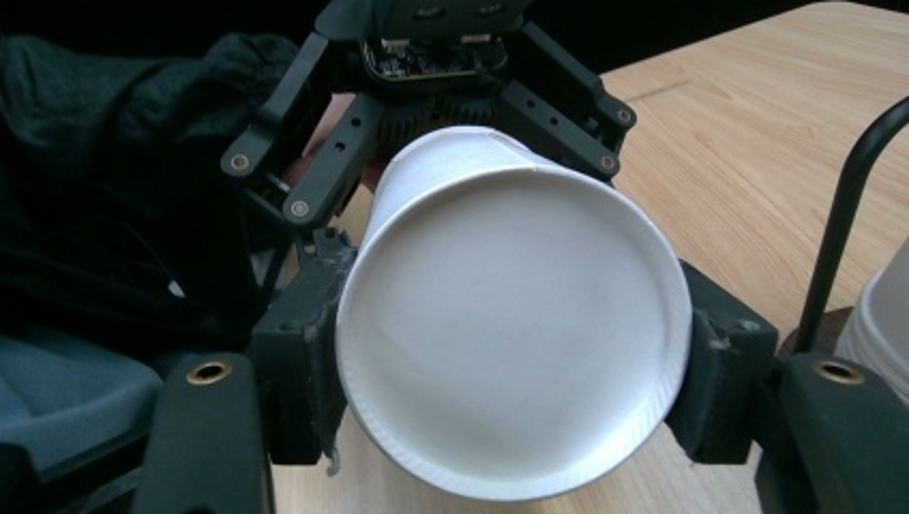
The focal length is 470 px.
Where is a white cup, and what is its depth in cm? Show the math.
Position in the image: (515, 307)
Edges: (360, 255), (667, 409)
Size in the image = √((667 − 360)² + (409 − 255)²) = 343 px
True size ≈ 5.5 cm
Distance from the camera = focal length × true size / size in the image = 470 × 5.5 / 343 = 7.5 cm
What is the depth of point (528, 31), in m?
0.175
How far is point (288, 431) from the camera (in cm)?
7.2
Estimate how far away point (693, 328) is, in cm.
7.6
